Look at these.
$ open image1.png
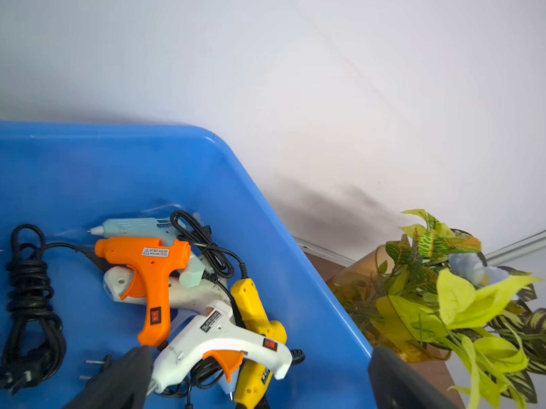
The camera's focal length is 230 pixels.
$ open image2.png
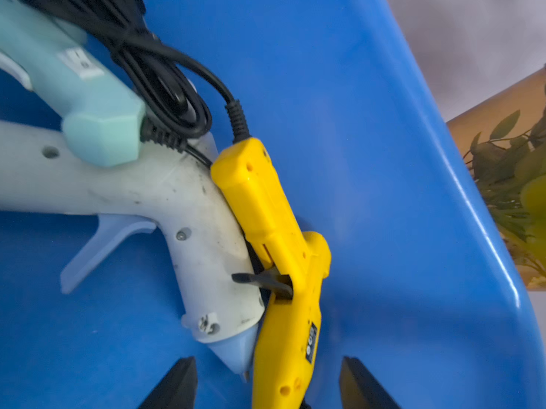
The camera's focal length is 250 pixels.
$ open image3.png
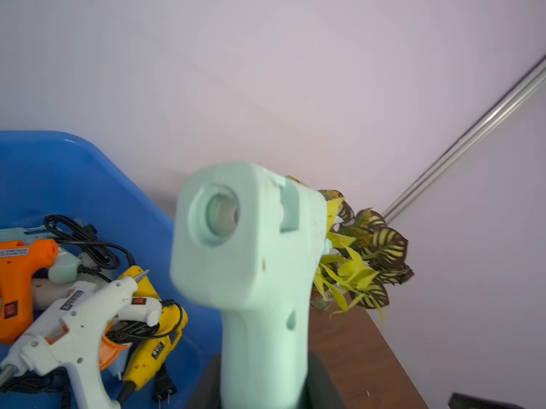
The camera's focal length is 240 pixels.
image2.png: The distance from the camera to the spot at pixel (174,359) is 134 millimetres.
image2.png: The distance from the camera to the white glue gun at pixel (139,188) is 113 millimetres.
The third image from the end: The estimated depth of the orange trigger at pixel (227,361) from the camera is 204 millimetres.
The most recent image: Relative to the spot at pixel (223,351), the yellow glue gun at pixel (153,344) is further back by 211 millimetres.
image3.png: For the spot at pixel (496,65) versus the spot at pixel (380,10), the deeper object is the spot at pixel (496,65).
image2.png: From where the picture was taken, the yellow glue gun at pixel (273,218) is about 134 millimetres away.
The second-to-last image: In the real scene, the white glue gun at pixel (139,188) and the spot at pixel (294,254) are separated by 89 millimetres, point to point.
